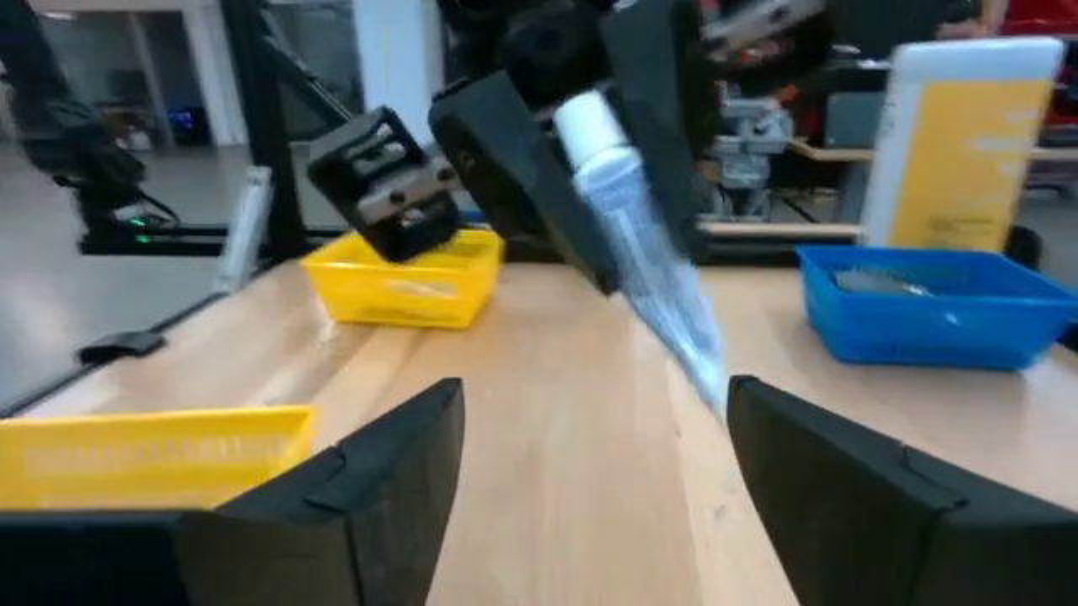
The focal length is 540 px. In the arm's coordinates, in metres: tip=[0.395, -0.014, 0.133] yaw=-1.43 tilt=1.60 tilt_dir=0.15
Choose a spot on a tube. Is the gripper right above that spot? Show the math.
Tube: at (649, 270)
Going straight down, the gripper lands: below the image
Error right in the image ≈ 0.015 m
Error up in the image ≈ 0.026 m
Image right, in the arm's axes = (cos(yaw), sin(yaw)) = (cos(-1.43), sin(-1.43)) = (0.140, -0.990)
Image up, in the arm's axes = (-sin(yaw), cos(yaw)) = (0.990, 0.140)
Move = error right · image right + error up · image up = 0.015 · (0.140, -0.990) + 0.026 · (0.990, 0.140) = (0.028, -0.011) m
New position = tip + move = (0.395, -0.014) + (0.028, -0.011) = (0.423, -0.025) m
Length of the move = √(0.028² + (-0.011)²) = 0.030 m
Lined up (within 0.02 m)? 0.030 ≥ 0.02, so no
